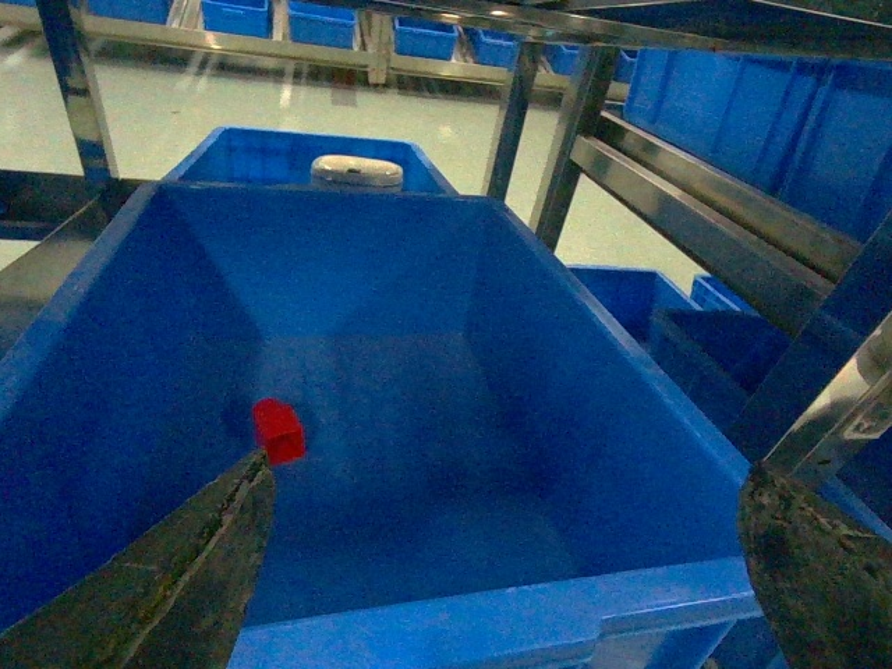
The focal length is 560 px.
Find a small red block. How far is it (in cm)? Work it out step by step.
Location: (280, 431)
Edges: (274, 399), (284, 463)
Span in the image = √((284 - 274)² + (463 - 399)²) = 65 px
Physical span ≈ 5.6 cm
Distance = focal length · physical span / span in the image = 560 · 5.6 / 65 = 48.2 cm
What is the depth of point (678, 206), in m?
0.688
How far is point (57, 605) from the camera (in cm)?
6.4
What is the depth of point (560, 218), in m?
1.047
